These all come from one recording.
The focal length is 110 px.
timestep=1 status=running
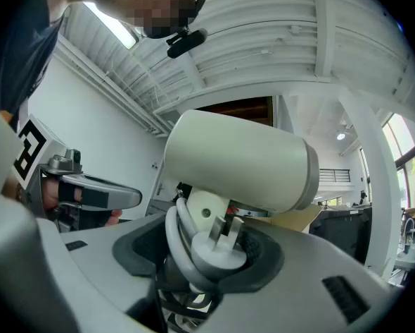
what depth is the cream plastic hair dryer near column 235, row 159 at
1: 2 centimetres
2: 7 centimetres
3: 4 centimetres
2
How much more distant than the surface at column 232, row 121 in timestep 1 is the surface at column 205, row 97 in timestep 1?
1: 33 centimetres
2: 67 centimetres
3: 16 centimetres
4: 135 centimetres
4
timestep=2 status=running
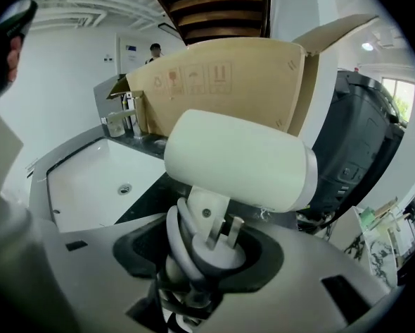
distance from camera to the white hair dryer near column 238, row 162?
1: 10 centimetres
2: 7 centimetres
2
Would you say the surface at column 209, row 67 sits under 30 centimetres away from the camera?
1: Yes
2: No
1
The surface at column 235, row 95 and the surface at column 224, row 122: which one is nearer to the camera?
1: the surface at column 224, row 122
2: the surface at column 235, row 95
1
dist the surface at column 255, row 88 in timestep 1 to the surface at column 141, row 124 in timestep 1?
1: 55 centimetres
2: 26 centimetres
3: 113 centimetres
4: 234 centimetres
4
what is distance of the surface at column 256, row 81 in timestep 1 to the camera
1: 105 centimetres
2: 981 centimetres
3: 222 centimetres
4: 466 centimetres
1
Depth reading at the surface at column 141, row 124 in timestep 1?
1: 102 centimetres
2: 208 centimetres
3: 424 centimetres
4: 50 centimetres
2
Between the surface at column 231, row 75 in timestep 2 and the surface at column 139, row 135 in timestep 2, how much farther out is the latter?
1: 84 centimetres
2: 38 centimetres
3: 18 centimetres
3
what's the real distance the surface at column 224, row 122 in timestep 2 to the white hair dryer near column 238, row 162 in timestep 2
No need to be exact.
3 centimetres
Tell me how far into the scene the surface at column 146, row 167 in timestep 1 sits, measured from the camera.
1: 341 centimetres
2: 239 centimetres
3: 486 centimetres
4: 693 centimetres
2
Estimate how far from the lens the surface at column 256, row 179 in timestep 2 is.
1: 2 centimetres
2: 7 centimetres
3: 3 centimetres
2
